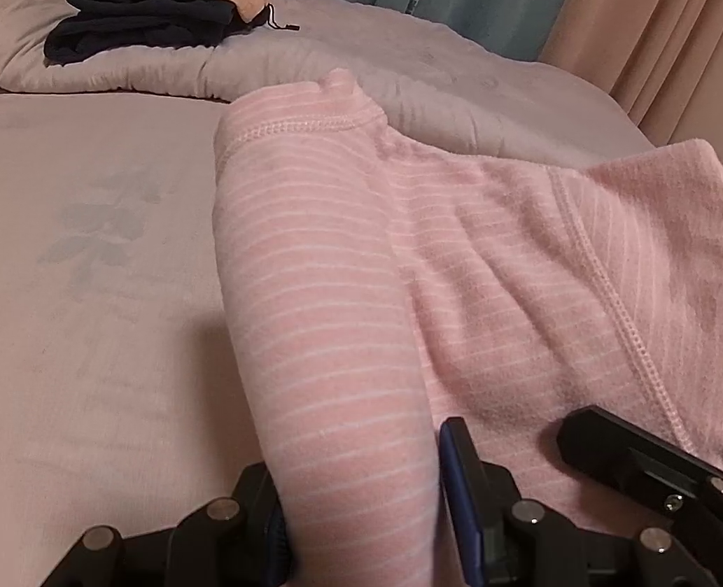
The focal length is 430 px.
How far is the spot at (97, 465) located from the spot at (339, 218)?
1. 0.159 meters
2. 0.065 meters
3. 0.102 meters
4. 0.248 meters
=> 1.
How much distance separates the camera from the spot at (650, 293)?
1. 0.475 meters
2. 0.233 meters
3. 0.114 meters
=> 3.
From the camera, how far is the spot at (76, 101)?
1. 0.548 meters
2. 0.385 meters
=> 2.
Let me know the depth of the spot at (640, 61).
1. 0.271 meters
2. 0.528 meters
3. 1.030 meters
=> 3.
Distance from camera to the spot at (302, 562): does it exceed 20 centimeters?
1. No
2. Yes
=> 1.
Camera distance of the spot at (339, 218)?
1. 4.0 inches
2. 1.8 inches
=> 1.
